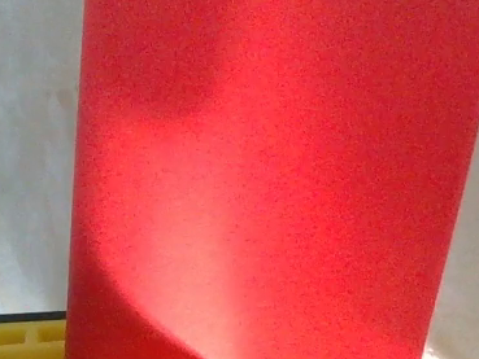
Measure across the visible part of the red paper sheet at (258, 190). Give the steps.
True size ≈ 8.1 cm
Endpoints: (75, 171), (456, 212)
Apparent size = √((456 - 75)² + (212 - 171)²) = 383 px
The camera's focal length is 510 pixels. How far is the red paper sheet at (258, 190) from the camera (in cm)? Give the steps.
Distance = focal length · true size / apparent size = 510 · 8.1 / 383 = 10.8 cm
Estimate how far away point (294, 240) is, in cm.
10.9
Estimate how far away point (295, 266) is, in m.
0.110
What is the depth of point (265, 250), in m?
0.111
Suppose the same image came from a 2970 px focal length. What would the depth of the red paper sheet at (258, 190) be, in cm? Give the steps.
Distance = focal length · true size / apparent size = 2970 · 8.1 / 383 = 62.8 cm
